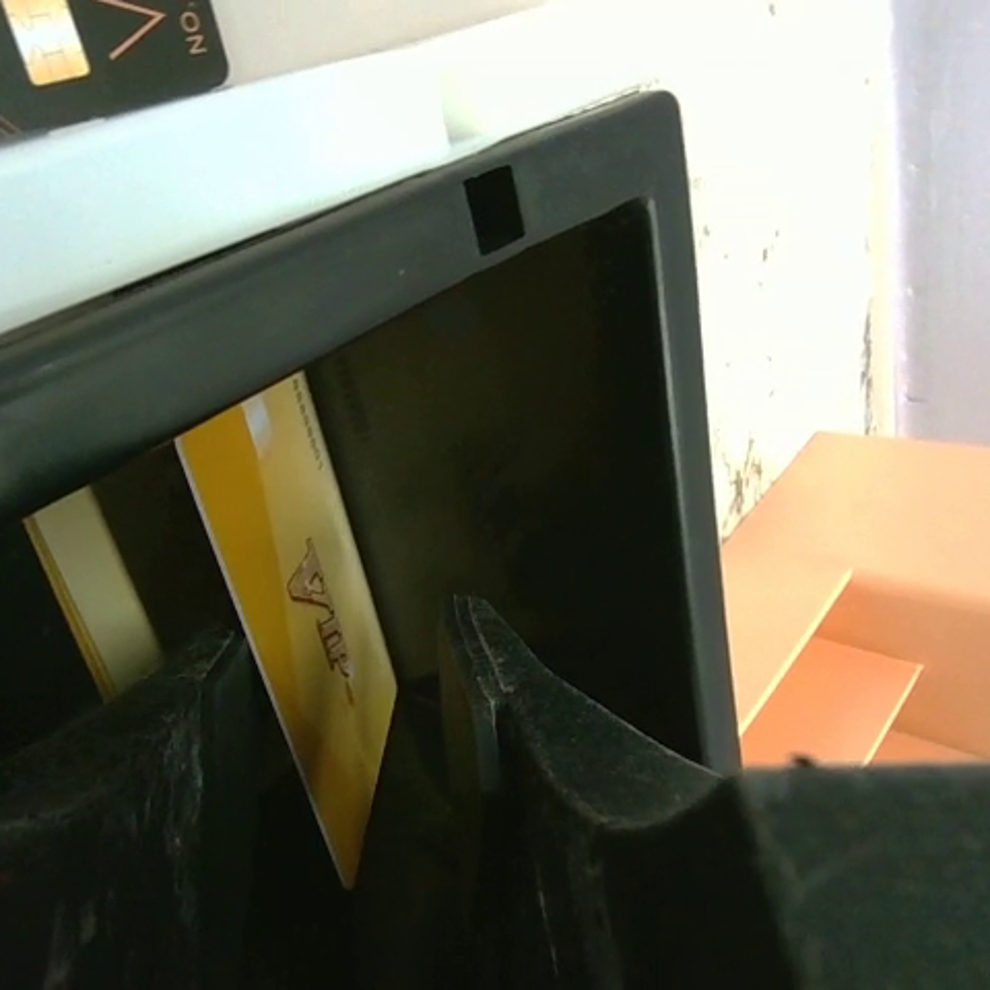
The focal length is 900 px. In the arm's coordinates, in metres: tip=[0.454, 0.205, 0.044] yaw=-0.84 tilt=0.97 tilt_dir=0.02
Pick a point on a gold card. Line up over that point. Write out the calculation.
Gold card: pixel (302, 599)
Going straight down, the gripper lands at: (329, 601)
Error right in the image ≈ -0.007 m
Error up in the image ≈ 0.002 m
Image right, in the arm's axes = (cos(yaw), sin(yaw)) = (cos(-0.84), sin(-0.84)) = (0.667, -0.745)
Image up, in the arm's axes = (-sin(yaw), cos(yaw)) = (0.745, 0.667)
Move = error right × image right + error up × image up = -0.007 × (0.667, -0.745) + 0.002 × (0.745, 0.667) = (-0.003, 0.007) m
Goal = tip + move = (0.454, 0.205) + (-0.003, 0.007) = (0.451, 0.212) m
Length of the move = √((-0.003)² + 0.007²) = 0.008 m
Already lined up (within 0.02 m)? 0.008 < 0.02, so yes
